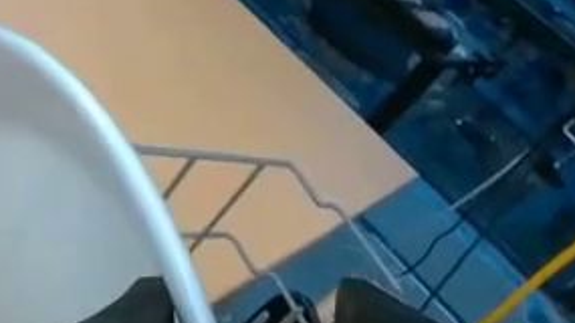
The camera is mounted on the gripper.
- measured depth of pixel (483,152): 10.7 ft
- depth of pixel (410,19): 5.4 ft
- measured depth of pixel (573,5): 10.6 ft
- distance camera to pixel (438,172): 11.0 ft
